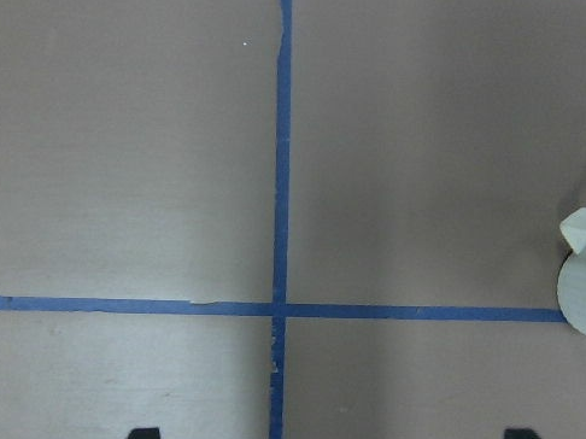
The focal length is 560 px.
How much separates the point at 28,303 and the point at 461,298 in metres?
0.310

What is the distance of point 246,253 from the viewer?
398mm

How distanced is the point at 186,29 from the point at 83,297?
200 mm

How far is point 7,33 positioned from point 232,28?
0.152 metres

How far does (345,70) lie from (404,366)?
0.710 feet

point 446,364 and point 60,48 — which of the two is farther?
point 446,364

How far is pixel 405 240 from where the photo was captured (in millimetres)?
403

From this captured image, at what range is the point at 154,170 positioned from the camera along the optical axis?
15.40 inches

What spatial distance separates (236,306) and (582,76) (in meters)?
0.296

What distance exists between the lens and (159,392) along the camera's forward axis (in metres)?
0.399

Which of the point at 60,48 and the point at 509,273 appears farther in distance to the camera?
the point at 509,273

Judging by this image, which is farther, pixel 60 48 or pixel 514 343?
pixel 514 343

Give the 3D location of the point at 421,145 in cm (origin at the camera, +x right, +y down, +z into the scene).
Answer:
(9.1, -5.2, 40.1)

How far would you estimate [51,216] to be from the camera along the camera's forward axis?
1.276ft

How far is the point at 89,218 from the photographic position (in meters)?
0.390

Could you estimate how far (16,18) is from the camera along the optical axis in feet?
1.249

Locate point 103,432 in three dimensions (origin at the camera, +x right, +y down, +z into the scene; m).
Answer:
(-0.138, 0.154, 0.398)

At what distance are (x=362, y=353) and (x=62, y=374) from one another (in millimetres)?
217

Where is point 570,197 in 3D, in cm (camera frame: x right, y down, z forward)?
(20.1, -1.6, 40.9)

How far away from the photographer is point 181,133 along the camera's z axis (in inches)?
15.39

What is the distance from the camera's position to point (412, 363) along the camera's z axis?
408 millimetres
